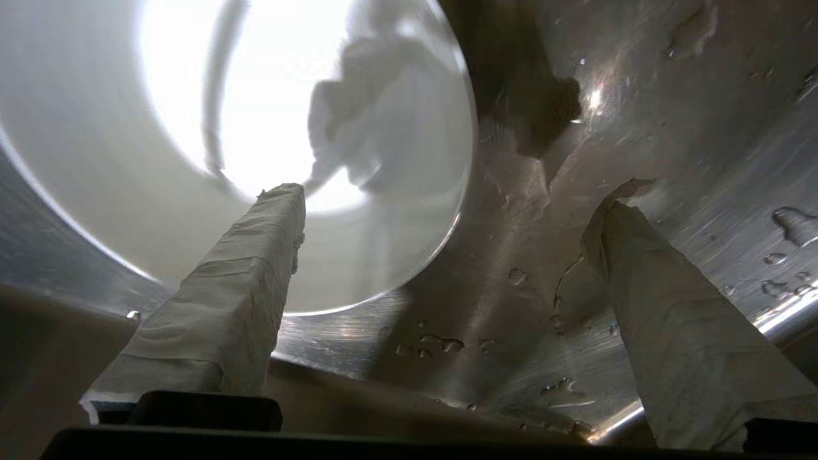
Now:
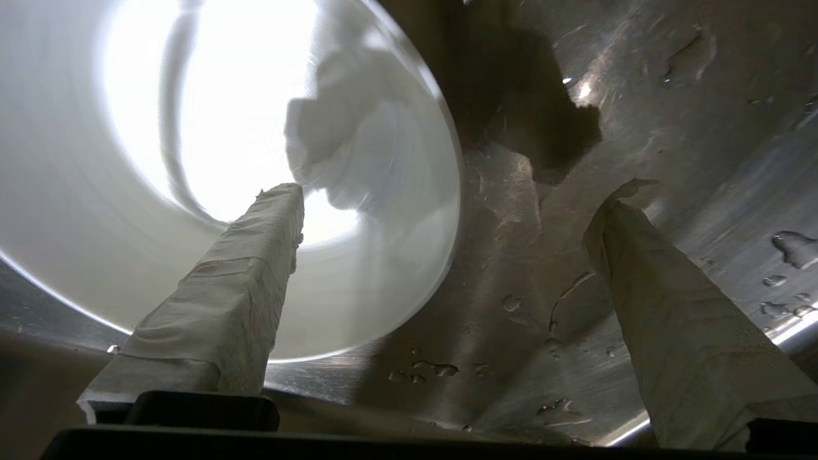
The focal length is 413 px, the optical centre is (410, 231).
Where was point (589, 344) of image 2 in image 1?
[593, 321]
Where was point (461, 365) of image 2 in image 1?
[467, 340]
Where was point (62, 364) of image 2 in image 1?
[85, 327]
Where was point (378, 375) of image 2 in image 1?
[385, 348]
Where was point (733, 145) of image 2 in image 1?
[734, 118]
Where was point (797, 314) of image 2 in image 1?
[798, 293]
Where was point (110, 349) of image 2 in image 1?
[130, 314]
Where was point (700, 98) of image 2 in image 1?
[701, 71]
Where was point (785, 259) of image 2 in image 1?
[785, 236]
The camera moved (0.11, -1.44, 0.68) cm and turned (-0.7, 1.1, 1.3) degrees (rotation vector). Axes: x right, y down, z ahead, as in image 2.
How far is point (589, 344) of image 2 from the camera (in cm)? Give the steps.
In image 1: (593, 321)
Lens distortion: small
With the camera's turn undone = (593, 321) rotated by (0.7, -1.1, -1.3) degrees = (585, 311)
Parallax in y = 311 - 344 = -33 px
Pixels from centre = 311 - 231 = 80 px
Depth = (focal length * move down - pixels from centre * move ahead) / parallax = (413 * (-1.44) - 80 * 0.68) / (-33) = (-594.72 - 54.4) / (-33) = -649.12 / (-33) = 19.7 cm
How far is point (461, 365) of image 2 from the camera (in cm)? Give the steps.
In image 1: (467, 340)
Lens distortion: small
With the camera's turn undone = (467, 340) rotated by (0.7, -1.1, -1.3) degrees = (461, 333)
Parallax in y = 333 - 365 = -32 px
Pixels from centre = 333 - 231 = 102 px
Depth = (focal length * move down - pixels from centre * move ahead) / parallax = (413 * (-1.44) - 102 * 0.68) / (-32) = (-594.72 - 69.36) / (-32) = -664.08 / (-32) = 20.8 cm
